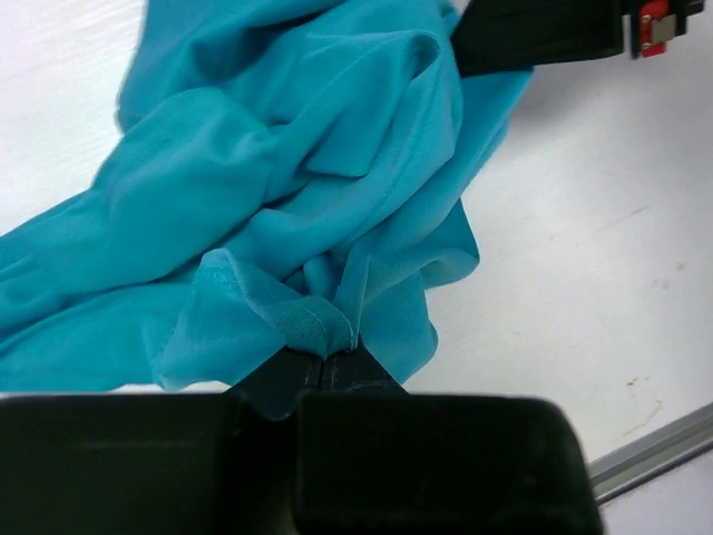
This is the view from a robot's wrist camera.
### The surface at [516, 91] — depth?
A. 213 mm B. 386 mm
A.

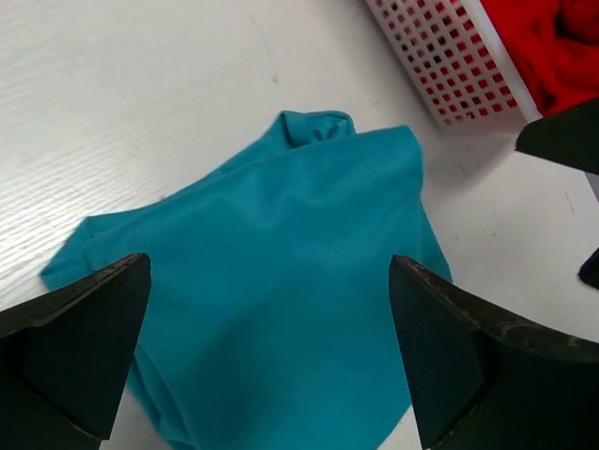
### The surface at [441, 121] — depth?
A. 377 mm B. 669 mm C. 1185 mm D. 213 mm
A.

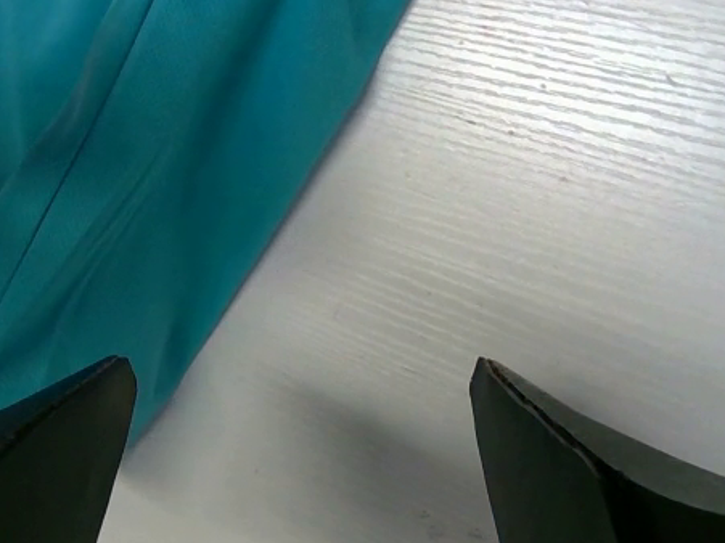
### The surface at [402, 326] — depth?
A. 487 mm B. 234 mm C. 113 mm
B.

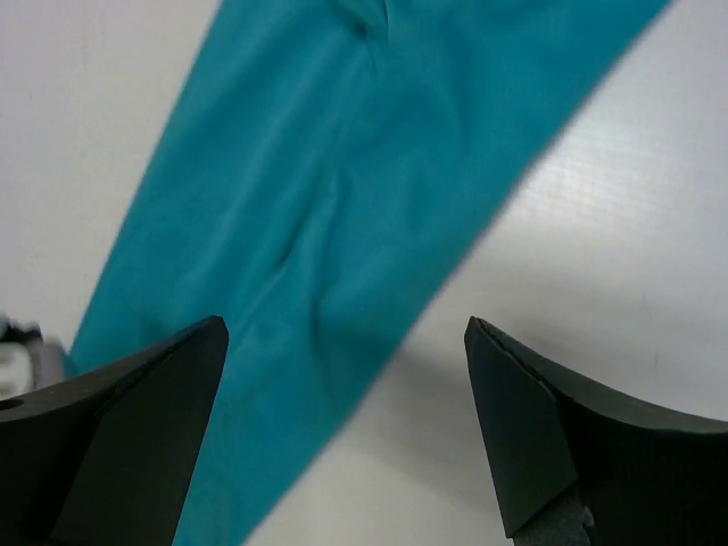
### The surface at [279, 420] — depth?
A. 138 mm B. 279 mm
B.

